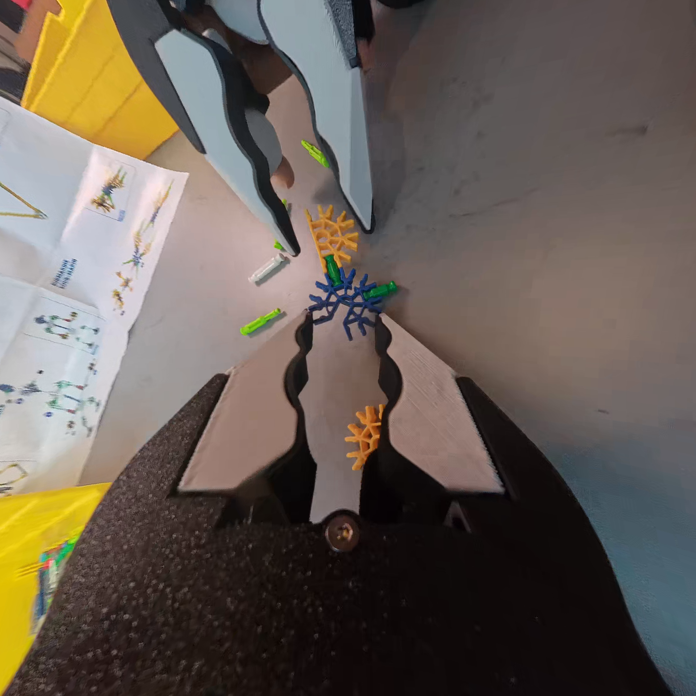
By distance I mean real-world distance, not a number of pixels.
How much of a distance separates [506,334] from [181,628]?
130 millimetres

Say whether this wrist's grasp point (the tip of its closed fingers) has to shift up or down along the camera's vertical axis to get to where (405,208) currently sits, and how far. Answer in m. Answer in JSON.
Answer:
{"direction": "up", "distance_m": 0.062}

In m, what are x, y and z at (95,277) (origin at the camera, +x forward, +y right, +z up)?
(0.362, -0.313, 0.087)

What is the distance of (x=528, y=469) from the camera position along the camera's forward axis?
0.067 metres

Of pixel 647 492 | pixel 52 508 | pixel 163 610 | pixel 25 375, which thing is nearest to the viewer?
pixel 163 610

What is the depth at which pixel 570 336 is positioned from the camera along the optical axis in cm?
11.1

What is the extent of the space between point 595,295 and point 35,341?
0.501 m

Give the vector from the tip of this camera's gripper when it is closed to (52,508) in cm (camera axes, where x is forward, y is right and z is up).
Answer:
(4.5, -20.0, -12.3)

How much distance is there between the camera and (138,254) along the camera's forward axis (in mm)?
350

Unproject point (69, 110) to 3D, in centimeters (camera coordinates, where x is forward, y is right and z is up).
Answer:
(31.9, -30.5, 26.0)

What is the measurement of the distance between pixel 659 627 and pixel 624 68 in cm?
19.7

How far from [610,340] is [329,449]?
0.132 m

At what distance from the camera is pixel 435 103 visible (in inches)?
6.39

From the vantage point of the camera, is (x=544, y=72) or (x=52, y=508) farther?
(x=52, y=508)

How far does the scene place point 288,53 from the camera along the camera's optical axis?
0.116 m

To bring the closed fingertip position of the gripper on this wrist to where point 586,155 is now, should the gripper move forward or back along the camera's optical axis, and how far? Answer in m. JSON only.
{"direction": "back", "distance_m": 0.034}

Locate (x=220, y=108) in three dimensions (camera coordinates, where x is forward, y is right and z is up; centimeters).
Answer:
(13.3, -5.8, 10.9)

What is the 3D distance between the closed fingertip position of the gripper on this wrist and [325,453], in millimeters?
74

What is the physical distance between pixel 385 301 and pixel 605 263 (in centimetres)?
9.0

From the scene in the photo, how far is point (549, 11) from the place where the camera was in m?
0.137

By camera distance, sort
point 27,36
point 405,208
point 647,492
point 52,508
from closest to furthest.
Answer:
point 647,492 → point 405,208 → point 52,508 → point 27,36

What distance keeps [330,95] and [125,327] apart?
1.112 ft

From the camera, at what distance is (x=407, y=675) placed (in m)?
0.038

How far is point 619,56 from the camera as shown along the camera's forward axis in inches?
4.66

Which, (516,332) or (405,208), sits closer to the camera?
(516,332)

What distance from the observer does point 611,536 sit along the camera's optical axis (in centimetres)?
9.5

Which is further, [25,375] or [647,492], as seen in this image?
[25,375]
